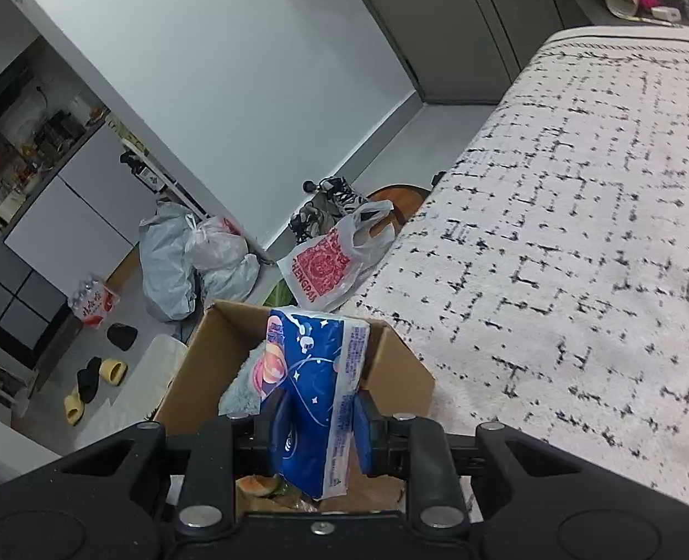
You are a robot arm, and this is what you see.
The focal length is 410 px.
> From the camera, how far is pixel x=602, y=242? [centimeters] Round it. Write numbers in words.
twenty-eight centimetres
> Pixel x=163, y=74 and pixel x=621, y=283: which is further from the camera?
pixel x=163, y=74
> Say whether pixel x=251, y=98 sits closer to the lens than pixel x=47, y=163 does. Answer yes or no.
yes
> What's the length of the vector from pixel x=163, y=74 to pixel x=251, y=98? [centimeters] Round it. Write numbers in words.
thirty centimetres
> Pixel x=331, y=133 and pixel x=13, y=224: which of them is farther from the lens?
pixel x=13, y=224
